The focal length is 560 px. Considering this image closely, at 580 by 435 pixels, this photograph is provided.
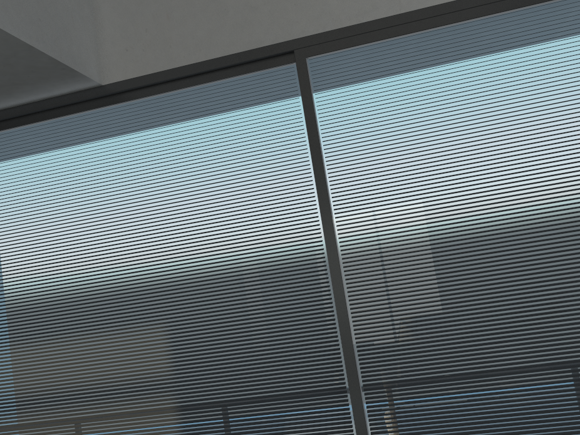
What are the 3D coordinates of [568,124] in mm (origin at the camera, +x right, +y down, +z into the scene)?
(1156, -386, 2305)

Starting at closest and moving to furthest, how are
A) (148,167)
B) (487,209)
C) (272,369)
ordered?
(487,209) → (272,369) → (148,167)

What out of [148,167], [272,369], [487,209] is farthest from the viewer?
[148,167]

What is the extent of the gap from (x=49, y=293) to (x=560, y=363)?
2354mm

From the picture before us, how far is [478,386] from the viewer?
2.31m

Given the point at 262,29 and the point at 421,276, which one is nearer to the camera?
the point at 421,276

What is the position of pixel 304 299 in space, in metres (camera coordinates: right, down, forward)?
(0.06, 0.36, 2.48)

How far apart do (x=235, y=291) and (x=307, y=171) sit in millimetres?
646

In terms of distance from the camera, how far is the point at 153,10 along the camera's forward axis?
273cm

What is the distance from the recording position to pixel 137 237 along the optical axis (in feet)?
8.86

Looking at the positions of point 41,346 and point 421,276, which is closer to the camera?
point 421,276

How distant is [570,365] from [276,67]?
1.79 metres

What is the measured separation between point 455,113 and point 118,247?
5.57 feet

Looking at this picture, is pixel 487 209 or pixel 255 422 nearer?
pixel 487 209

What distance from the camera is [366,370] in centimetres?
241

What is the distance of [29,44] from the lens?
7.32 ft

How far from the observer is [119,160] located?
107 inches

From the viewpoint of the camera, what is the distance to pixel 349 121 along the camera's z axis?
2496mm

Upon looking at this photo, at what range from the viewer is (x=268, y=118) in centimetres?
260

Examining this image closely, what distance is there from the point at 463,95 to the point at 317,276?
1.01 meters

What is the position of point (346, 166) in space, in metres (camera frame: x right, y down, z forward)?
(0.25, -0.23, 2.48)

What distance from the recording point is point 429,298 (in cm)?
237

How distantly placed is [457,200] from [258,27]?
122cm
